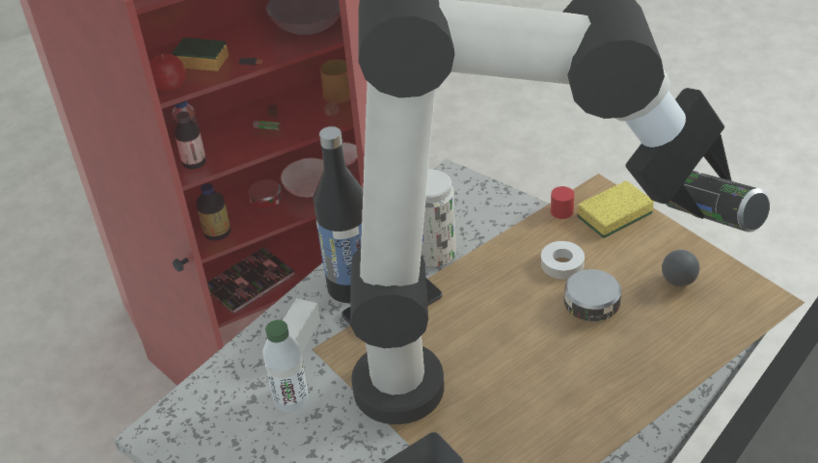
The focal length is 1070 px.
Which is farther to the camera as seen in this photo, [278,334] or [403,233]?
[278,334]

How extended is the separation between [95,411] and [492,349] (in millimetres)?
1393

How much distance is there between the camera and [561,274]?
167.5 cm

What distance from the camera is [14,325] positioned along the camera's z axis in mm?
2857

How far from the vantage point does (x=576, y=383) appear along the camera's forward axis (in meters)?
1.523

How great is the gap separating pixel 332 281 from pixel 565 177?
1.652 metres

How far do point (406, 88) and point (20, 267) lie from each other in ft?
7.240

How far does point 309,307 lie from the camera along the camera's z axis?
1611 millimetres

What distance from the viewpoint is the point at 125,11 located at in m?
1.742

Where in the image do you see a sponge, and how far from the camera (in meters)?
(614, 208), 1.756 meters

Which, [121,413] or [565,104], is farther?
[565,104]

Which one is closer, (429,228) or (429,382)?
(429,382)

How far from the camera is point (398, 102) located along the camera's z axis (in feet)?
3.803

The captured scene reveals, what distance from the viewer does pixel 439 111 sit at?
136.48 inches

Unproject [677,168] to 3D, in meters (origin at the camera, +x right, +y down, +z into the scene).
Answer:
(0.313, -0.074, 1.248)

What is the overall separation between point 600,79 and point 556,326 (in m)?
0.567

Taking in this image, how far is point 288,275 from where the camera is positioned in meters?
2.904

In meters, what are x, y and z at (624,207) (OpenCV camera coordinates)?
(0.353, -0.039, 1.756)
